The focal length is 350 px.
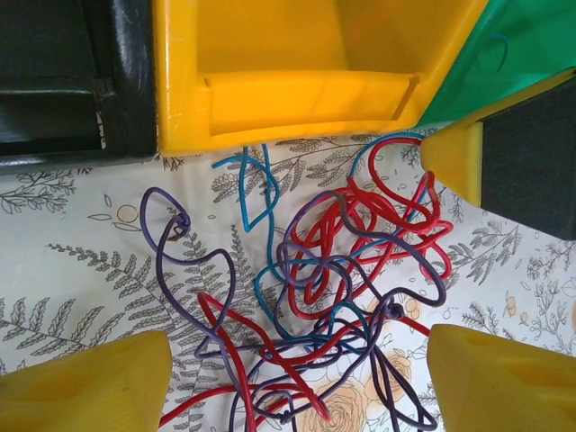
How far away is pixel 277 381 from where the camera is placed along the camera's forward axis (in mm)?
159

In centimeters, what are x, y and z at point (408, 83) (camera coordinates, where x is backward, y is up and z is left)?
(-15.0, 5.7, -5.0)

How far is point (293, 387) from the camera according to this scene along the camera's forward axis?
0.519 ft

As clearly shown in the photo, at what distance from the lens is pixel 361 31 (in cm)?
17.5

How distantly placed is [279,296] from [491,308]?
6.48 inches

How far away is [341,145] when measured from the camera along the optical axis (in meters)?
0.187

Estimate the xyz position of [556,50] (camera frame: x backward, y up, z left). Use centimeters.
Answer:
(-21.1, 10.1, -16.2)

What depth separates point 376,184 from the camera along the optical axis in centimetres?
19.1

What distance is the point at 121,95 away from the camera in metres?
0.094

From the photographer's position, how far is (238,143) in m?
0.126

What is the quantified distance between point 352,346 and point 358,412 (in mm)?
38

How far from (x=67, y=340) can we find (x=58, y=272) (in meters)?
0.025

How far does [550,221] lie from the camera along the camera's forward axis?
12.9 centimetres

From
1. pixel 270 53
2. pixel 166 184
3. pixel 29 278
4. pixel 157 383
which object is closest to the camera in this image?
pixel 157 383

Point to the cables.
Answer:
[342,270]

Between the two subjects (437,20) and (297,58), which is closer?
(437,20)

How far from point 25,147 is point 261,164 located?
90 millimetres

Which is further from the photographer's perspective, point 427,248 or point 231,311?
point 427,248
